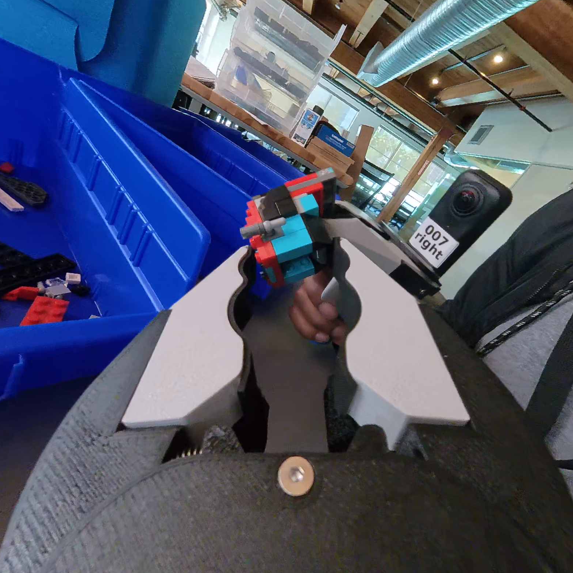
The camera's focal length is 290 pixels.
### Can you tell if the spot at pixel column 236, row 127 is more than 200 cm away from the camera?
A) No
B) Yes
B

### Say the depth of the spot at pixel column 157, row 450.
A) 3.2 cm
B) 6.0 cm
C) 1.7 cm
B

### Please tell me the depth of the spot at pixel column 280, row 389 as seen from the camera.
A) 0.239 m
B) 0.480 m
A

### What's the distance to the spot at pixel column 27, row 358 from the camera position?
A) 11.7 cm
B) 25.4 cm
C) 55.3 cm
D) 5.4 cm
A

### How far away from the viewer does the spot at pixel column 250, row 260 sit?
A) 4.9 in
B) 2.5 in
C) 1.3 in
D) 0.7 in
A

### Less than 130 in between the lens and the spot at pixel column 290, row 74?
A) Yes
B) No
A

